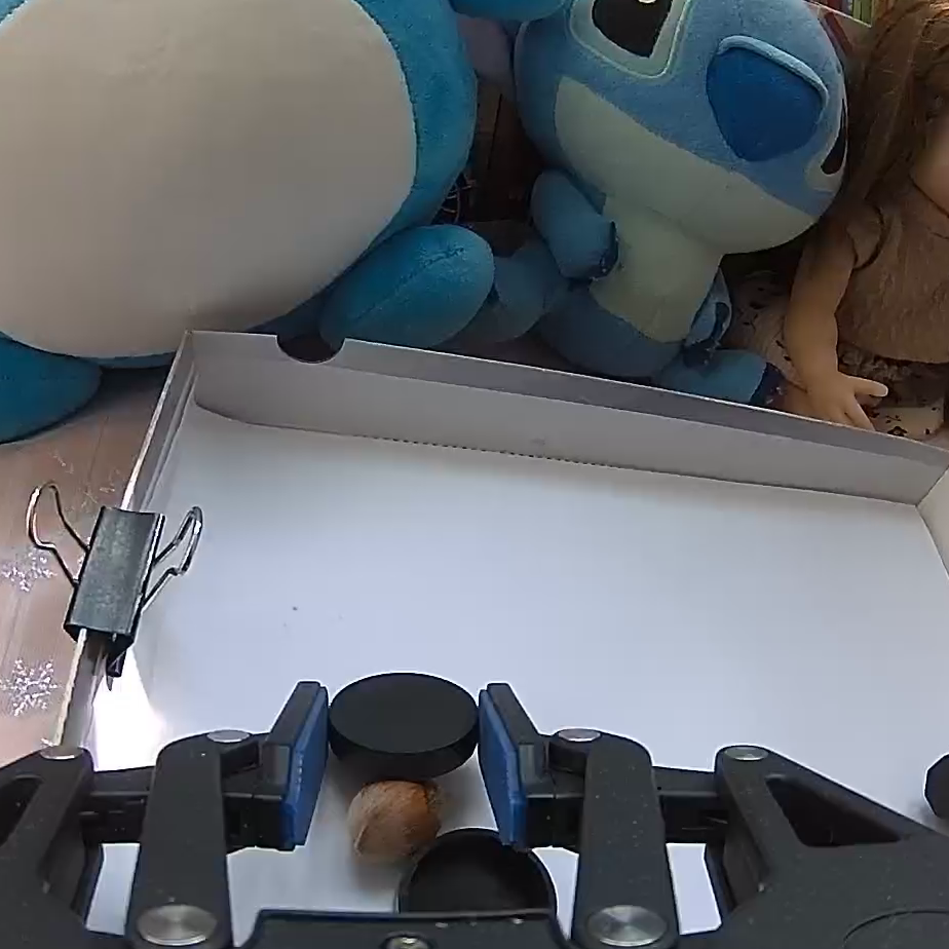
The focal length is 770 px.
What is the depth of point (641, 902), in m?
0.06
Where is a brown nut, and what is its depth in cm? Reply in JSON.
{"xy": [393, 819], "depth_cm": 14.5}
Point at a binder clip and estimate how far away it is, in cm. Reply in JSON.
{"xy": [114, 572], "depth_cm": 15.2}
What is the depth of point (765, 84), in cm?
20.7
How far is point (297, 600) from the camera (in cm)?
19.6
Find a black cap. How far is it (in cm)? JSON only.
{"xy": [404, 729], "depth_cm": 15.3}
